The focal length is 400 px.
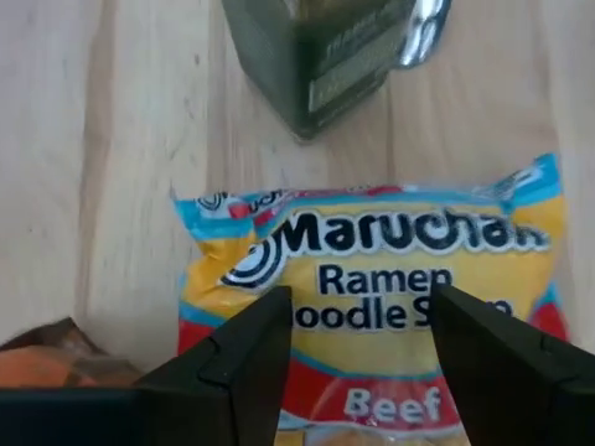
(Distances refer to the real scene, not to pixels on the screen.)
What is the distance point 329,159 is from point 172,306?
79 millimetres

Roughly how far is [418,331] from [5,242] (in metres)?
0.147

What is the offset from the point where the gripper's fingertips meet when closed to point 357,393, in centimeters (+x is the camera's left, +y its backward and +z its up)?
(0.1, 0.4, -2.5)

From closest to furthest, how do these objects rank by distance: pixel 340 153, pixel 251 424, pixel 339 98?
pixel 251 424 → pixel 339 98 → pixel 340 153

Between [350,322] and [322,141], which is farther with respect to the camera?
[322,141]

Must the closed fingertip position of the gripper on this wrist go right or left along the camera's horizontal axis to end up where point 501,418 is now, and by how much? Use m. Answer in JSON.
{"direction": "right", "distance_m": 0.020}

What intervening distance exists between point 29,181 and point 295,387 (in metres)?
0.125

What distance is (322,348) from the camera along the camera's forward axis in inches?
4.08

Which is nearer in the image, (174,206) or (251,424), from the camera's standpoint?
(251,424)

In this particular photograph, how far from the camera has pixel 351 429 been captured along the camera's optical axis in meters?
0.106

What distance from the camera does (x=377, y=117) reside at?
0.512 feet

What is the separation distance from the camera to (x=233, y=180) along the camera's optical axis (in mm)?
153

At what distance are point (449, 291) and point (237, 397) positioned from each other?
5.8cm

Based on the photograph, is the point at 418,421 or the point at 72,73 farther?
the point at 72,73

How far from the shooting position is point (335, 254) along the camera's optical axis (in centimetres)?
10.5

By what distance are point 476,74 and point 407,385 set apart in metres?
0.125

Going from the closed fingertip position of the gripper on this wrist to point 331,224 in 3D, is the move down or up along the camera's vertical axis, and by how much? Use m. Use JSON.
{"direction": "up", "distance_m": 0.020}

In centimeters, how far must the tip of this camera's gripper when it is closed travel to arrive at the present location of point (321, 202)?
2.8

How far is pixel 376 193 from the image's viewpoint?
0.112 metres

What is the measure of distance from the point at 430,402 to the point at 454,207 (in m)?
0.052

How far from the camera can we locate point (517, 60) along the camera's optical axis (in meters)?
0.159

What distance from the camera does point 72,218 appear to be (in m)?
0.151

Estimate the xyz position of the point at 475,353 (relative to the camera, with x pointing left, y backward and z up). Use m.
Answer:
(-0.035, -0.077, -0.026)

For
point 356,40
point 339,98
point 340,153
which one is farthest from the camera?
point 340,153

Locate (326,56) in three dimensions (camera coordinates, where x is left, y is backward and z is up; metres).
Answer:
(-0.007, -0.099, 0.041)

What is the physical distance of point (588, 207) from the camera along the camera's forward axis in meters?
0.149

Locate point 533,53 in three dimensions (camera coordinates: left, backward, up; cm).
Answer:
(-9.8, -16.0, 7.0)
